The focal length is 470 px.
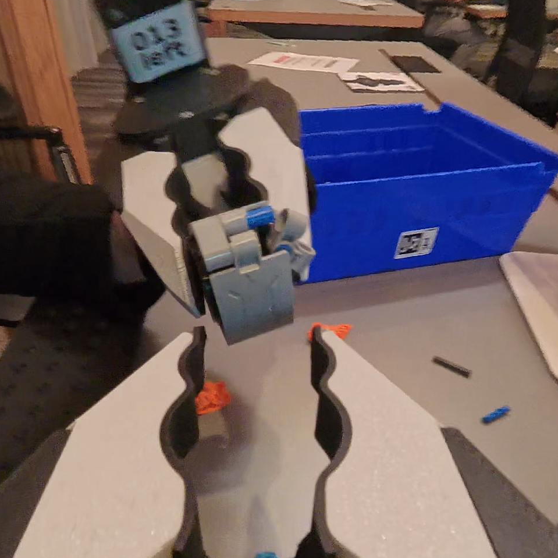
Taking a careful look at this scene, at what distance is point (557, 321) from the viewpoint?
1.435ft

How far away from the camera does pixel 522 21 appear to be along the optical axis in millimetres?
2620

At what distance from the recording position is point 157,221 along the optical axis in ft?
0.619

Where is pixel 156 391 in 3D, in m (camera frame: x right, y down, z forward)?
(-0.027, 0.025, 0.099)

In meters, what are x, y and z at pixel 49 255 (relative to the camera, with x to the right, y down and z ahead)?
(-0.187, -0.015, 0.384)

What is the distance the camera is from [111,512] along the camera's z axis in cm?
6.7

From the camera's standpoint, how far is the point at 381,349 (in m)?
0.396

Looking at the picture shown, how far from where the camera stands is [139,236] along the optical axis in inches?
7.58

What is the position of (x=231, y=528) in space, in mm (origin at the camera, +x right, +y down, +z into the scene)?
(-28, 145, 248)

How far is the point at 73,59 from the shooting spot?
471.4 centimetres

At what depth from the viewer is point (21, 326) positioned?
0.364 metres

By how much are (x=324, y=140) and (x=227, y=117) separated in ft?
1.292

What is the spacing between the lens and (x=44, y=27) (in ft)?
2.415
